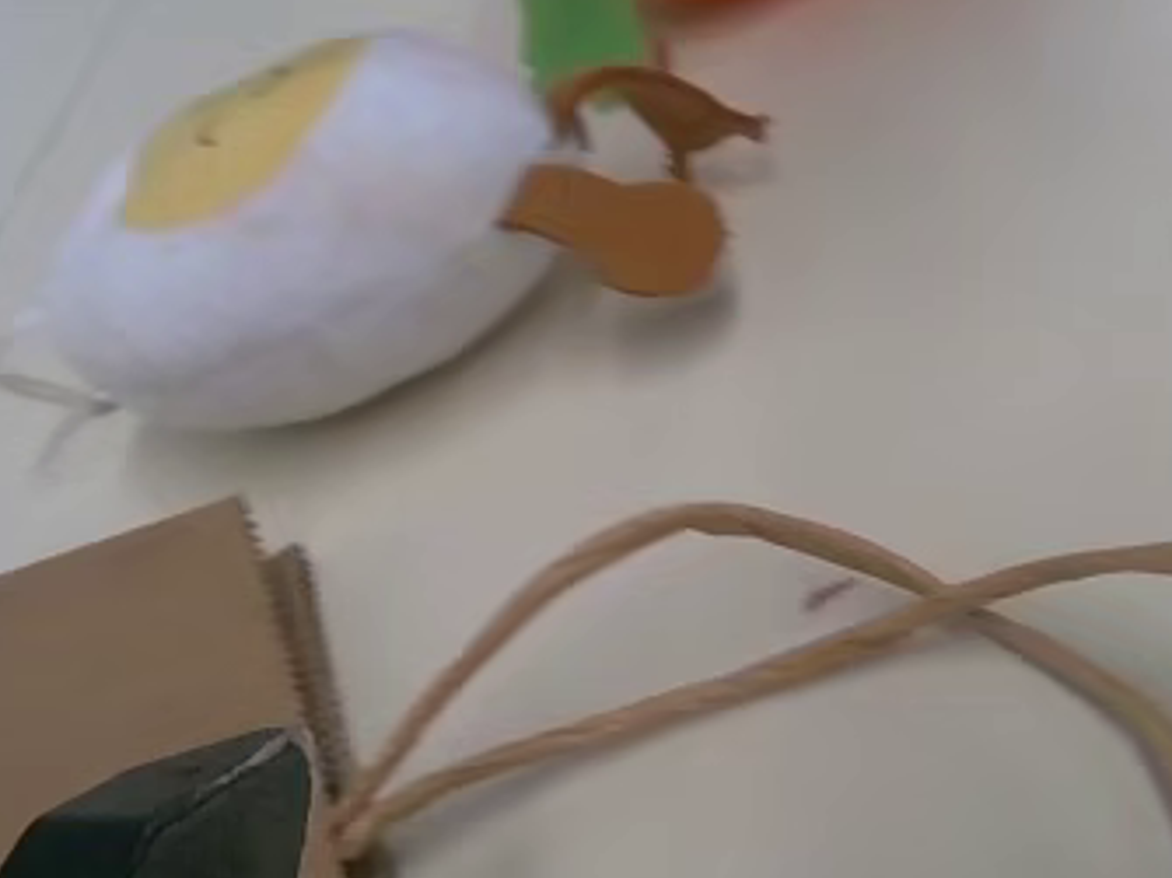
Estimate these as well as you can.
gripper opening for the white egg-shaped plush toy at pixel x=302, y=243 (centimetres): 4.9
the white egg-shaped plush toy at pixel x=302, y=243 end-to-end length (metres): 0.080
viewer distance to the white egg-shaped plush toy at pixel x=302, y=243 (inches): 7.4
